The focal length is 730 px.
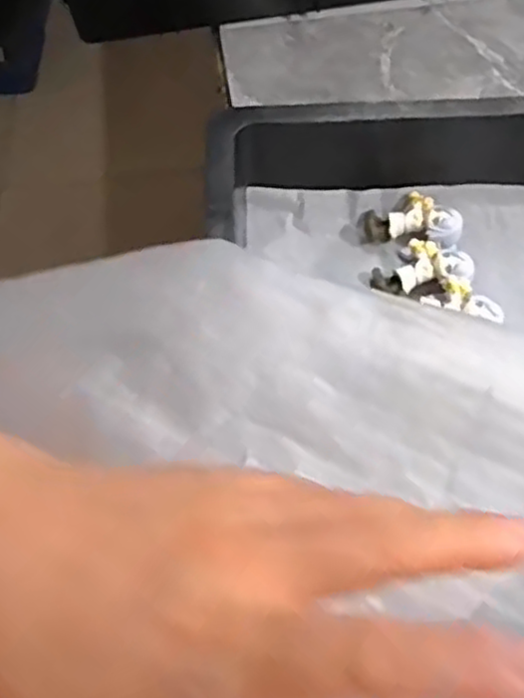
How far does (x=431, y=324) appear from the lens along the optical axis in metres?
0.335

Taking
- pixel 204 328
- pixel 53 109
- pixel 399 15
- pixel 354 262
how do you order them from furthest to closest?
pixel 53 109 > pixel 399 15 > pixel 354 262 > pixel 204 328

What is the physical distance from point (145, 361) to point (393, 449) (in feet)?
0.390

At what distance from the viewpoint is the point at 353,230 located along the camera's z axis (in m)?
0.496

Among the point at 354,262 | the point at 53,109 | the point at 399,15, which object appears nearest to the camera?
the point at 354,262

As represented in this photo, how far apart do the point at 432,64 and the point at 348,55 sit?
0.233 ft

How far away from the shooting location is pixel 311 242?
488mm

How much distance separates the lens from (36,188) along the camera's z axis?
159.5 centimetres

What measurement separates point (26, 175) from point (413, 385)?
146.0 cm

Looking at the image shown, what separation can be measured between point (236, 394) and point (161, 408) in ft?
0.114

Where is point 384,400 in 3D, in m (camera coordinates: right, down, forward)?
(0.052, 0.019, 0.326)

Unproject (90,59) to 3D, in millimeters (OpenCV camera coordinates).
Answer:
(-416, -699, 1663)

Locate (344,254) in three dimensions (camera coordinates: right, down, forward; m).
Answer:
(0.055, -0.066, 0.488)

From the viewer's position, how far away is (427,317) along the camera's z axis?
0.336m

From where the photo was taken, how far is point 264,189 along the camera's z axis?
19.17 inches

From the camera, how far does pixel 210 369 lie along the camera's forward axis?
34.3cm

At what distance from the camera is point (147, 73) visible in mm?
1606

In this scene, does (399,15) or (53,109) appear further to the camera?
(53,109)

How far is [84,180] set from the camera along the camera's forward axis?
164.1 cm

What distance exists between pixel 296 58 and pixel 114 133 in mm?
1142

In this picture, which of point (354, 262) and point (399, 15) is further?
point (399, 15)

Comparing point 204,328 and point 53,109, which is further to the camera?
point 53,109

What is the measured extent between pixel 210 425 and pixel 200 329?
0.046 meters
